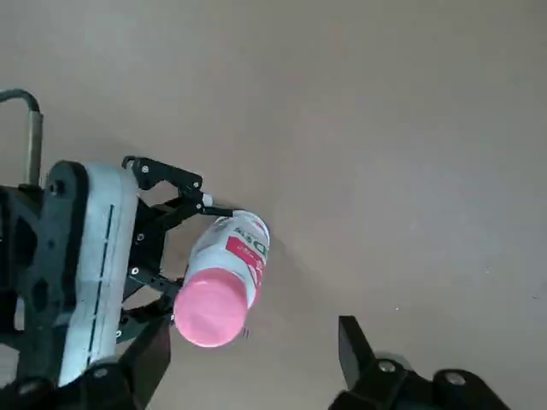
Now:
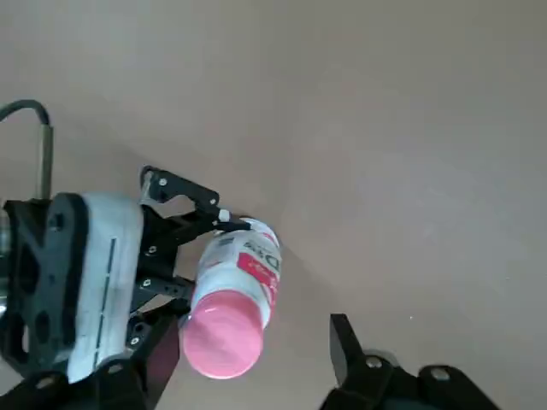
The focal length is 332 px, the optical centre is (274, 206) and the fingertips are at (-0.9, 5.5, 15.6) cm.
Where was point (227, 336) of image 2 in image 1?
[214, 307]
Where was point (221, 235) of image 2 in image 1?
[213, 226]
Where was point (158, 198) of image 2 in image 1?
[142, 185]
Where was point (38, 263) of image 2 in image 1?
[35, 234]
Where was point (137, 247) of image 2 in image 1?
[132, 217]
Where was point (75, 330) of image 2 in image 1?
[76, 292]
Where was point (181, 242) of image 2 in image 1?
[168, 227]
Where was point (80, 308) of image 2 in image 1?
[80, 273]
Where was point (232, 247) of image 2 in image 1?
[222, 232]
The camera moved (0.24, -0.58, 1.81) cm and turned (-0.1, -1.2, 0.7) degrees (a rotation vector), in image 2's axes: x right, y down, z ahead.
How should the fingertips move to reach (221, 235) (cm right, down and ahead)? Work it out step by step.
In image 1: (213, 226)
Lens distortion: small
Corrected for the turn = (213, 226) rotated by (0.1, 1.2, -0.7) degrees = (220, 226)
Disparity in y = 226 - 235 = -9 px, too small to triangulate
Estimated depth ≈ 25.8 cm
Right of the camera = (x - centre x) · depth / focal length = (221 - 274) · 25.8 / 332 = -4.1 cm
Down from the camera = (y - centre y) · depth / focal length = (235 - 206) · 25.8 / 332 = 2.3 cm
From the fingertips = (right, down, depth) - fingertips = (-4.1, 2.3, 25.8) - (-0.9, 5.5, 15.6) = (-3.2, -3.2, 10.2) cm
If I closed now, would that point be between the fingertips? no
